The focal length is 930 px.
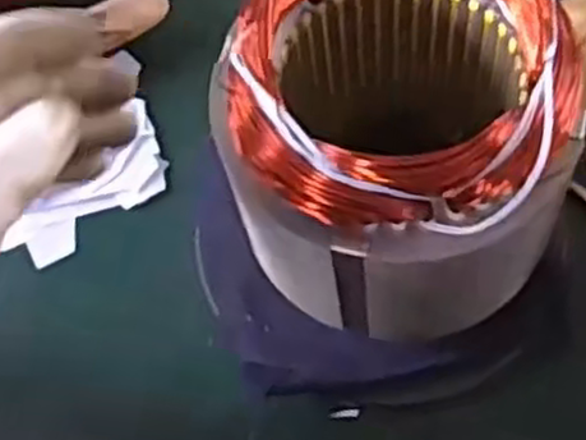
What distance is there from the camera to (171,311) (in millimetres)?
525

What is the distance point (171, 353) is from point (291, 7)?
0.726ft

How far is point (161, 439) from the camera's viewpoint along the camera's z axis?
503 millimetres

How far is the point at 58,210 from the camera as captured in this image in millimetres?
537

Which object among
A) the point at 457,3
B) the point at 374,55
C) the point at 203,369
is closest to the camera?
the point at 457,3

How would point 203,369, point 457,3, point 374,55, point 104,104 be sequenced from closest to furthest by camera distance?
point 104,104 < point 457,3 < point 374,55 < point 203,369

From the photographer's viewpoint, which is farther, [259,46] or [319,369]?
[319,369]

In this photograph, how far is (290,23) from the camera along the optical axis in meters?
0.402

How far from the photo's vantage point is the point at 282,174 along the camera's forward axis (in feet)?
1.215

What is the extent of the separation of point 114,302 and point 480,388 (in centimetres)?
20.9

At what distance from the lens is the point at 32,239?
0.534m

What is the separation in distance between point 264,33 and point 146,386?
23.2 cm

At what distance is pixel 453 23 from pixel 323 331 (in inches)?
6.60

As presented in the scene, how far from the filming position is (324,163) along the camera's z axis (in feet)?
1.147

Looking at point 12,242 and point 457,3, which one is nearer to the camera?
point 457,3

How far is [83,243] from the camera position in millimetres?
539

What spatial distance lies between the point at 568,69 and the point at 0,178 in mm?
211

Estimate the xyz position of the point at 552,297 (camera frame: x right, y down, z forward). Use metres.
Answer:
(0.135, 0.040, 0.480)

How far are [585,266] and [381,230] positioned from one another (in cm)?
16.6

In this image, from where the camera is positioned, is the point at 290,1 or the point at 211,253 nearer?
the point at 290,1

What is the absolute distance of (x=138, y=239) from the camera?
540mm

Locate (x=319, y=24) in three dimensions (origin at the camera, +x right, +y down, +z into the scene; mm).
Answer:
(12, -87, 416)

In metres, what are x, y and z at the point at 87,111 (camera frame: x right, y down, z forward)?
(-0.075, -0.040, 0.345)
